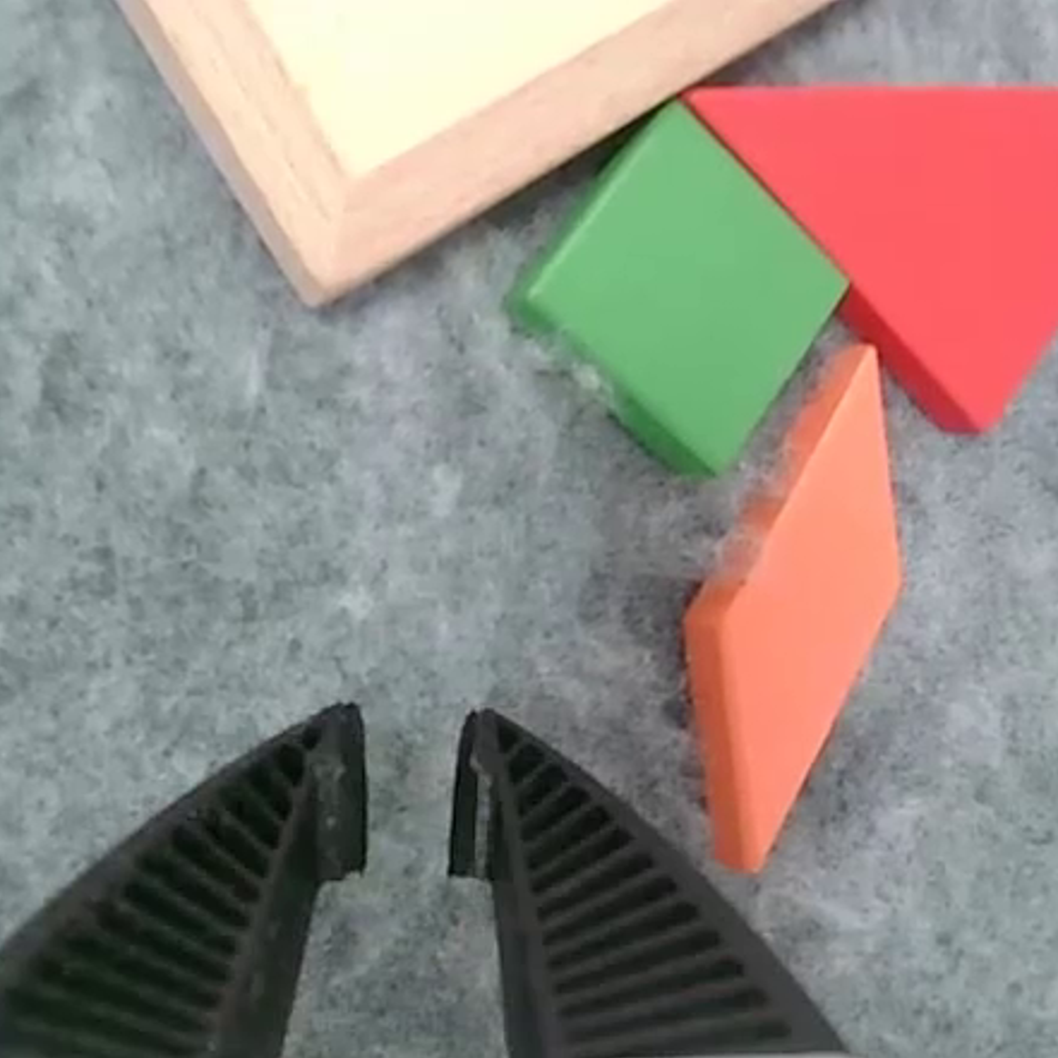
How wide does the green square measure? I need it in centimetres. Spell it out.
three centimetres
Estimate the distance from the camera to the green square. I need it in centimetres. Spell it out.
thirteen centimetres
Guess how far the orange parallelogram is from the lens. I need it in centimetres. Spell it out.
fourteen centimetres
